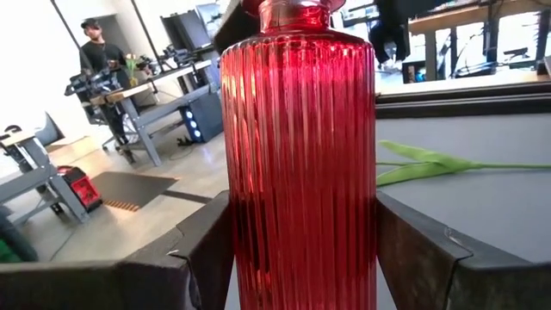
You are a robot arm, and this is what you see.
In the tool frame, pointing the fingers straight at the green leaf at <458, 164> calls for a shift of 179 millimeters to the right and 52 millimeters down.
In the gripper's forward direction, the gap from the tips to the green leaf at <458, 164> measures 176 millimeters.
